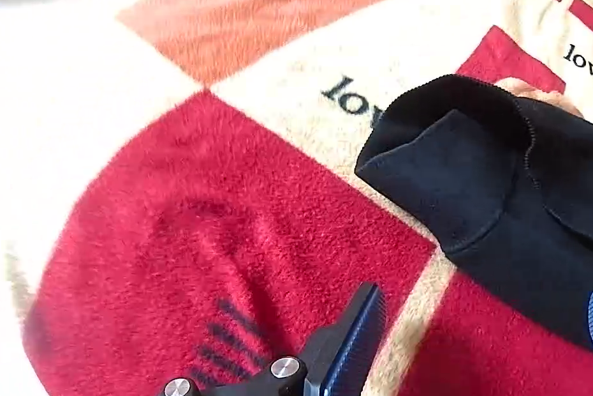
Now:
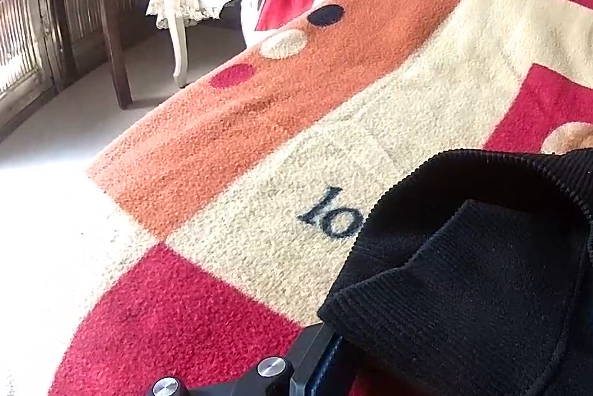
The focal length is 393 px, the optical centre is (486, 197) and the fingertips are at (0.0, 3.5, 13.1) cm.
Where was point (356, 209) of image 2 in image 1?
[363, 97]
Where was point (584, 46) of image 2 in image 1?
[535, 22]
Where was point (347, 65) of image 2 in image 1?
out of view
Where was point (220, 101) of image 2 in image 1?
out of view
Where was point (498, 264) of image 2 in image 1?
[466, 154]
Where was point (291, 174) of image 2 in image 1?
[313, 59]
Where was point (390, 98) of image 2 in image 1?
[384, 20]
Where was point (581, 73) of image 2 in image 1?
[528, 42]
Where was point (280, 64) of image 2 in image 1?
out of view
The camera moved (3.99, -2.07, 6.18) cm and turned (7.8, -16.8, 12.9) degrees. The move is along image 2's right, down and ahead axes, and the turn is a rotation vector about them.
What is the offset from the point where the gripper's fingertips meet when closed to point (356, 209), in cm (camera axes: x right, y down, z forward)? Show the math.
Match in image 1: (363, 97)
Lens distortion: small
Without the rotation = (363, 97) rotated by (-7.8, 16.8, -12.9) degrees = (471, 171)
Disparity in x = 471 - 356 = 115 px
Pixels from centre = 471 - 486 = -15 px
Depth = (focal length · move right - pixels from centre · move ahead) / disparity = (393 · 3.99 - (-15) · 6.18) / 115 = (1568.07 - (-92.7)) / 115 = 1660.77 / 115 = 14.4 cm
Right of the camera = (x - centre x) · depth / focal length = (356 - 486) · 14.4 / 393 = -4.8 cm
Down from the camera = (y - centre y) · depth / focal length = (209 - 197) · 14.4 / 393 = 0.4 cm
Offset = (right, down, depth) - fingertips = (-4.8, 0.4, 14.4) - (0.0, 3.5, 13.1) = (-4.8, -3.1, 1.3) cm
If I closed now, would that point be between the fingertips? no
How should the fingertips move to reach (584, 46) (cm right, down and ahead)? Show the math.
Match in image 1: (535, 22)
Lens distortion: too large to triangulate
Depth by eye ≈ 29.4 cm
Right of the camera ≈ 7.9 cm
Down from the camera ≈ -12.1 cm
Offset = (right, down, depth) - fingertips = (7.9, -12.1, 29.4) - (0.0, 3.5, 13.1) = (7.9, -15.6, 16.3) cm
If I closed now, would that point be between the fingertips? no
